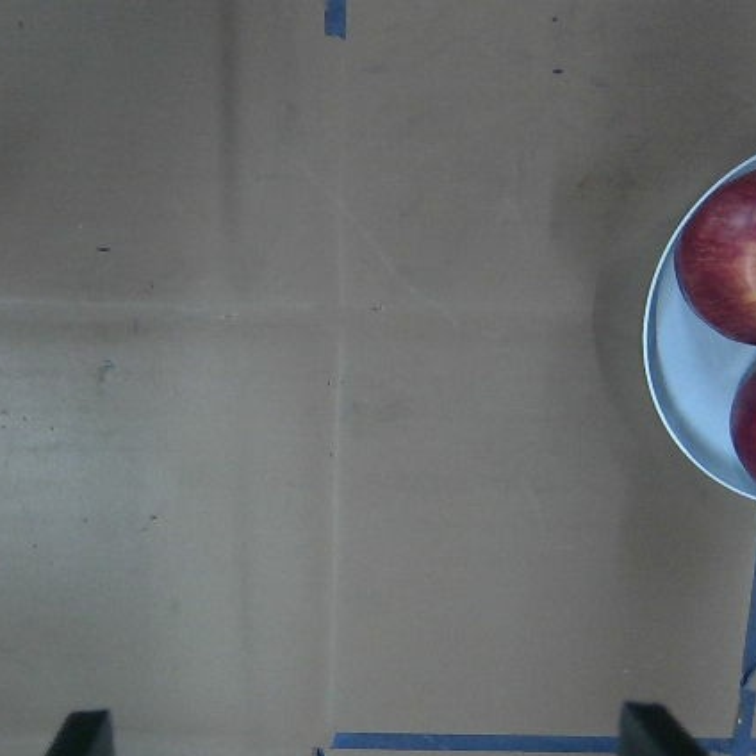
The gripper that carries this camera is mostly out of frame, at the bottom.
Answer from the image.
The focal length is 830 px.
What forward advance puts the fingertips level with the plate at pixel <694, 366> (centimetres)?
Approx. 25.6 cm.
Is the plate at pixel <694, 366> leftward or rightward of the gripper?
Right for the plate at pixel <694, 366>.
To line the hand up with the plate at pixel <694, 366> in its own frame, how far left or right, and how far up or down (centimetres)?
You'd move 18.0 cm to the right and 6.3 cm up.
